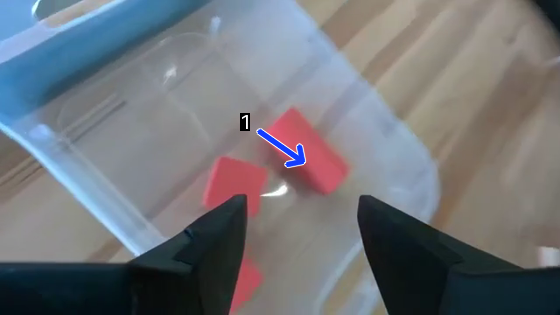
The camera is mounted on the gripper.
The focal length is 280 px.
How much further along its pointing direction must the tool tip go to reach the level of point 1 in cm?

8.6 cm

